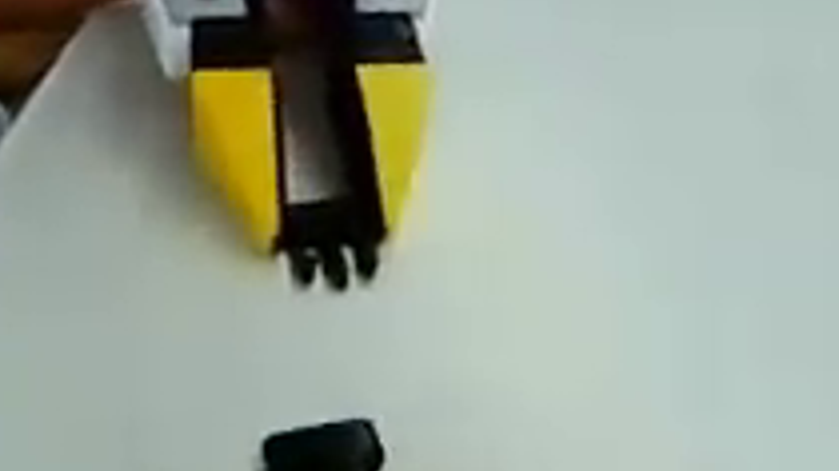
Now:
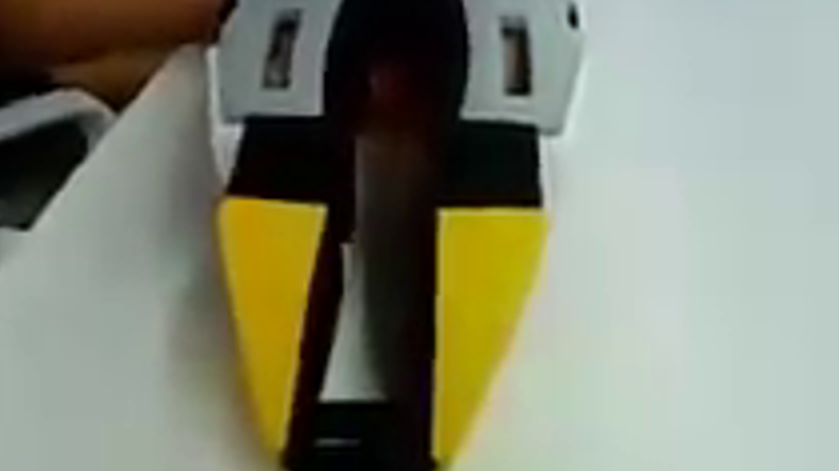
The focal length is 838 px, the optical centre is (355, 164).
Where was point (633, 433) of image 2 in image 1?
[524, 303]
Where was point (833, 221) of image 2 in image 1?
[680, 142]
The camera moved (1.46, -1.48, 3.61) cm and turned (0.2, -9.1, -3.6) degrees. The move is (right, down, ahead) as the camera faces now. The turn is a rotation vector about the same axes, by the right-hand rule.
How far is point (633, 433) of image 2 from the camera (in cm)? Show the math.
In image 1: (524, 303)
Lens distortion: too large to triangulate
Depth by eye ≈ 15.0 cm
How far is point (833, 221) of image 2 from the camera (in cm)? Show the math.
In image 1: (680, 142)
Lens distortion: too large to triangulate
Depth by eye ≈ 21.4 cm
